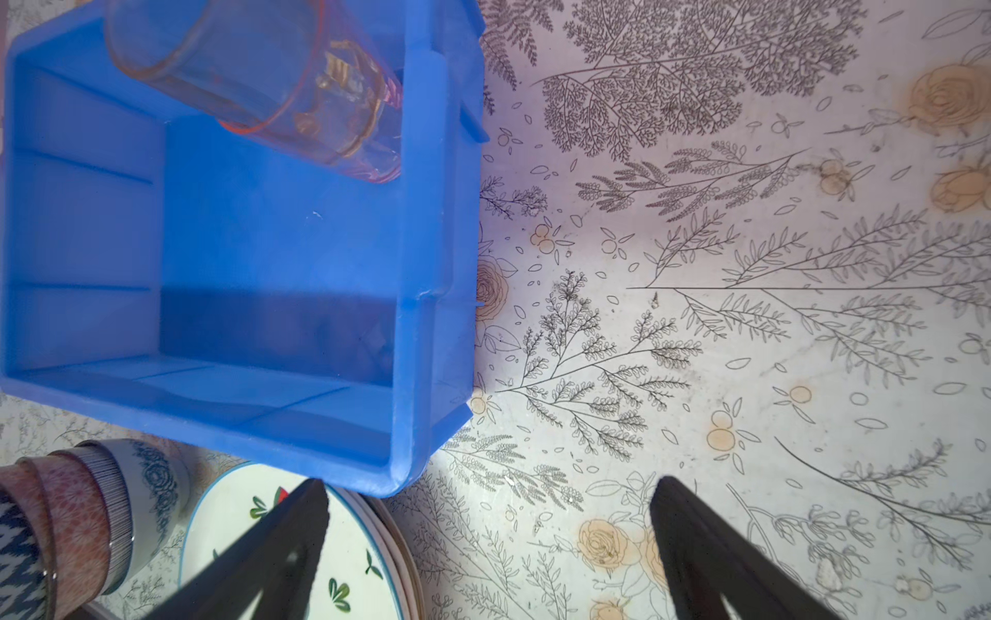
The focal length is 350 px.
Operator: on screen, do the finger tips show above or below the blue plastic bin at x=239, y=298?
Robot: The finger tips appear below the blue plastic bin at x=239, y=298 in the camera image.
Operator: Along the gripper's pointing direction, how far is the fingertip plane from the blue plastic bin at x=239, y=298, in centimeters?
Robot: About 21.1cm.
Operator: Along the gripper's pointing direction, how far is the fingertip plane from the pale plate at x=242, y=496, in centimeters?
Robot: About 11.0cm.
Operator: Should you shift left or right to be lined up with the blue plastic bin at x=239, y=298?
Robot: That's left.
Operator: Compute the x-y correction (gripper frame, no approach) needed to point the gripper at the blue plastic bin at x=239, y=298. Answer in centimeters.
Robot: Move the gripper 21.3cm to the left and 4.5cm down.
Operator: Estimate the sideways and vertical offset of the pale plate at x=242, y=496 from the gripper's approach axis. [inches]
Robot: Aligning the claw with the pale plate at x=242, y=496 in the end effector's frame takes 7.1in to the left and 5.9in down.
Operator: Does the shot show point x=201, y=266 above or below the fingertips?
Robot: In the shot, point x=201, y=266 is above the fingertips.
